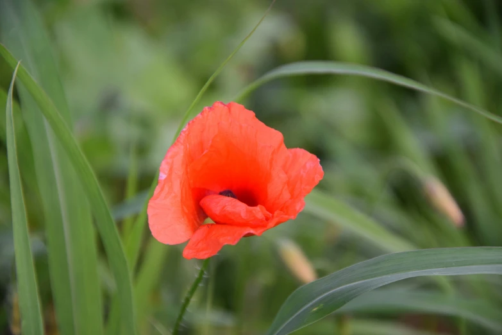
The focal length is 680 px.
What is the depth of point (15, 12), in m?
0.276
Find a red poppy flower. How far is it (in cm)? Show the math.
Position in the image: (227, 181)
Edge pixels: (148, 220), (303, 149)
Apparent size = sqrt((303 - 148)^2 + (220 - 149)^2) = 170 px
Real size ≈ 5.3 cm
Depth = focal length * real size / apparent size = 680 * 5.3 / 170 = 21.2 cm
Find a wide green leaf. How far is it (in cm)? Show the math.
Position in the image: (21, 235)
Edge pixels: (15, 69), (33, 333)
Apparent size = sqrt((33 - 15)^2 + (333 - 69)^2) = 265 px
Real size ≈ 8.7 cm
Depth = focal length * real size / apparent size = 680 * 8.7 / 265 = 22.3 cm
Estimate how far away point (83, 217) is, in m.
0.270
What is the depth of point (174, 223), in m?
0.199
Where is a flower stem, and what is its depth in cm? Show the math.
Position in the image: (190, 296)
Edge pixels: (172, 334), (208, 258)
Apparent size = sqrt((208 - 172)^2 + (334 - 258)^2) = 84 px
Real size ≈ 2.7 cm
Depth = focal length * real size / apparent size = 680 * 2.7 / 84 = 21.9 cm
